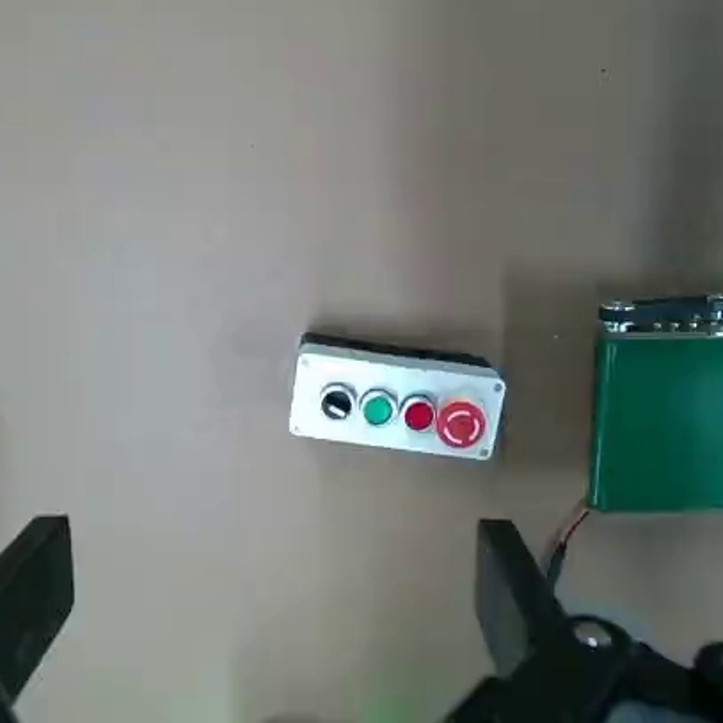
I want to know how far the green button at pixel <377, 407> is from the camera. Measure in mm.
About 553 millimetres
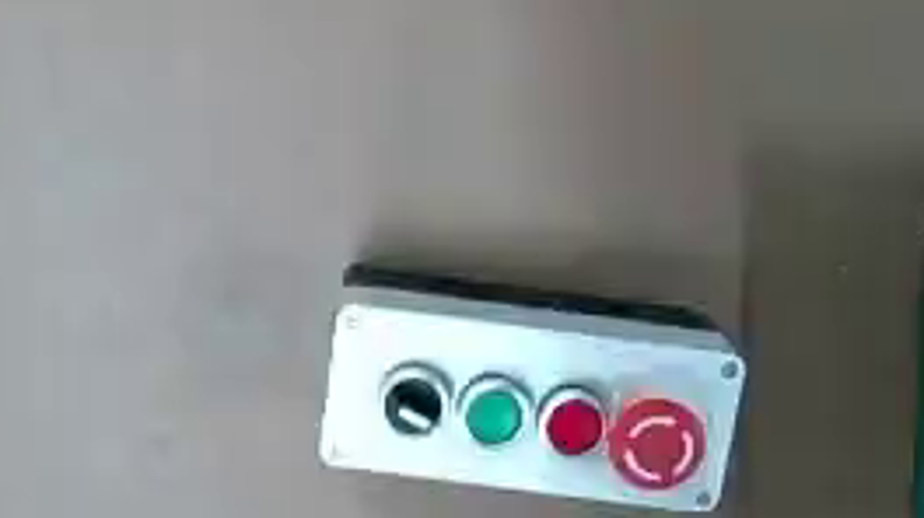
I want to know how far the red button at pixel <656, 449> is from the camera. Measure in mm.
About 545 millimetres
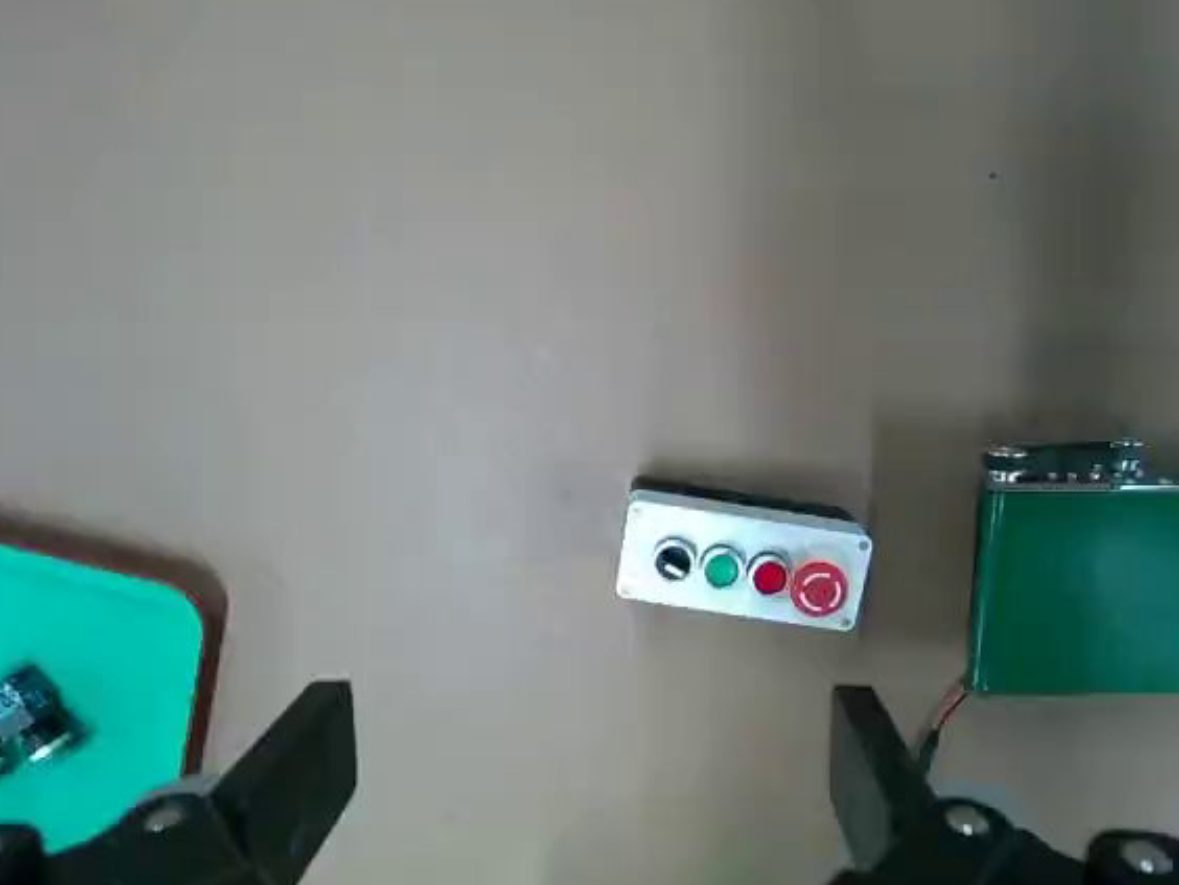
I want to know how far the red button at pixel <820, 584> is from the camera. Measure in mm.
About 542 millimetres
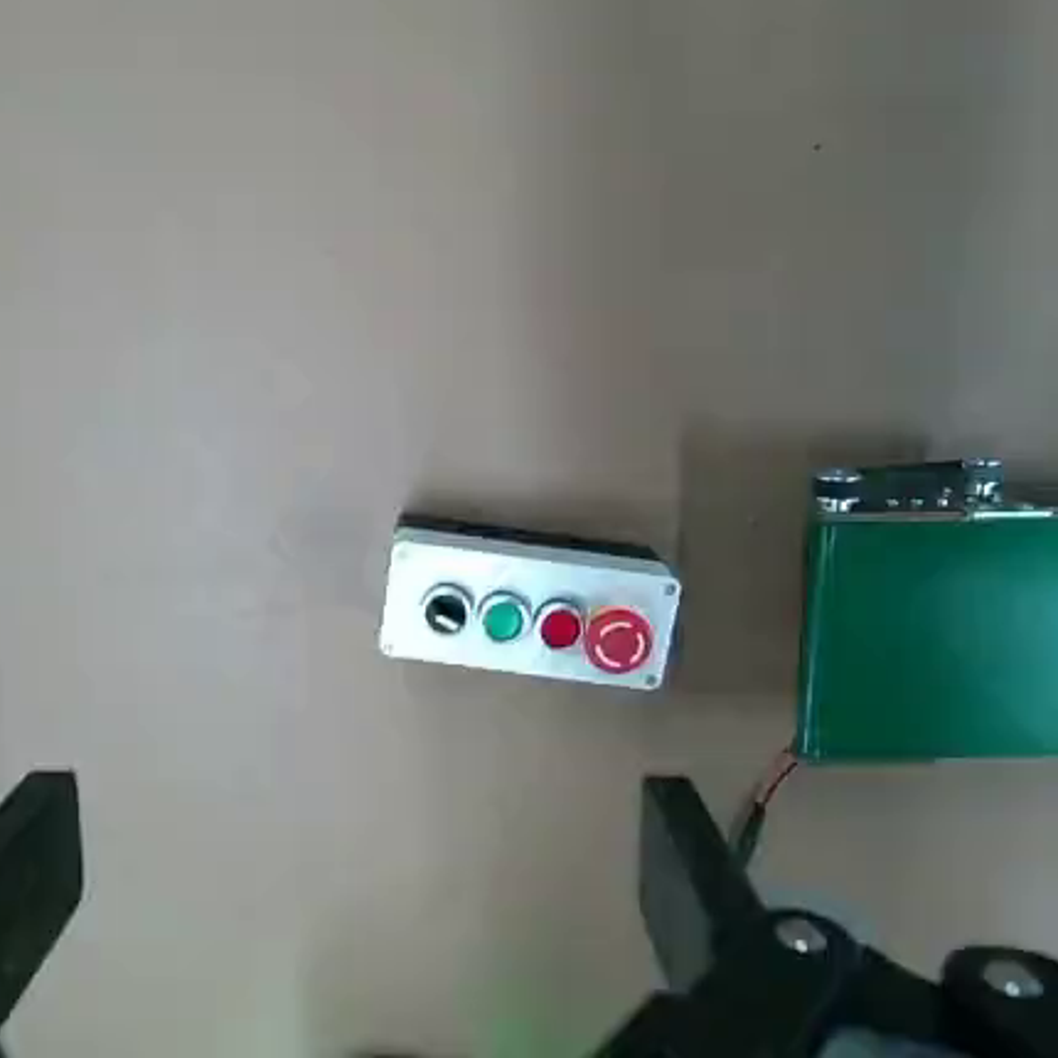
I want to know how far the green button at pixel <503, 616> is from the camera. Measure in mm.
About 551 millimetres
